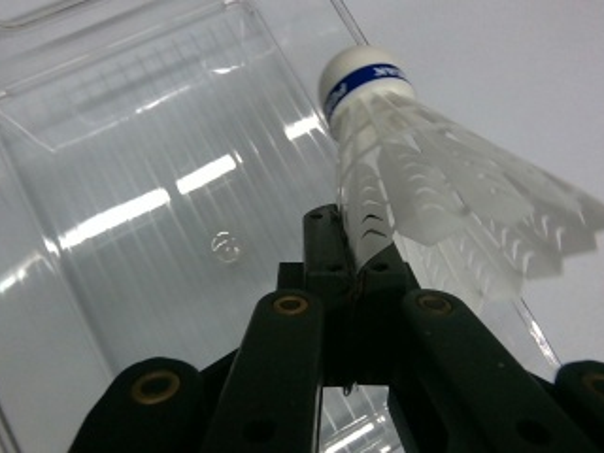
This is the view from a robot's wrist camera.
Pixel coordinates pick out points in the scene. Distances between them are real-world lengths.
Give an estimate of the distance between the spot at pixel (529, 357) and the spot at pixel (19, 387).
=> Estimated: 246 millimetres.
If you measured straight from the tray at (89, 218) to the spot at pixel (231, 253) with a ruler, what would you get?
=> 71 millimetres
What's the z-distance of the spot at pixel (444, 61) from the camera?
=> Looks like 234 millimetres.
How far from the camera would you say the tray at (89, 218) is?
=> 200 millimetres from the camera.
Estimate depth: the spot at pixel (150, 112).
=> It's roughly 212 millimetres from the lens.
